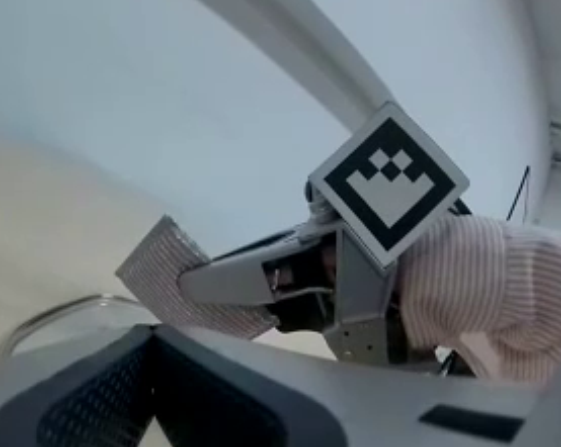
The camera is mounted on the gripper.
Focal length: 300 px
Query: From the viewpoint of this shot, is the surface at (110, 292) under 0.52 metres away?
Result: Yes.
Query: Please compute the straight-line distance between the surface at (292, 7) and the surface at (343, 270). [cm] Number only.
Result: 94.5
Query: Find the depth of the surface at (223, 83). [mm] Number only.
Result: 873
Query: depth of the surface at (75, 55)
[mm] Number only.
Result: 593
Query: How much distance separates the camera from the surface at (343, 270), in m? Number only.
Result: 0.178
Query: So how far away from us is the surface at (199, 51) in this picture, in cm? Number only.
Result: 78.8
